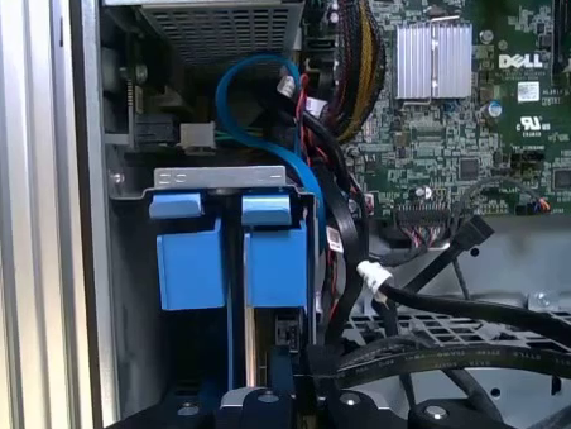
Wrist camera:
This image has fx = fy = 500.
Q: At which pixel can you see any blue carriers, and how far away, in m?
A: (276, 267), 0.169 m
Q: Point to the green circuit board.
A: (523, 70)
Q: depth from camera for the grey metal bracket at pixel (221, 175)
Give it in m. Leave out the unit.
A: 0.165
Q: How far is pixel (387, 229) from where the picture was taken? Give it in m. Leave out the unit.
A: 0.307
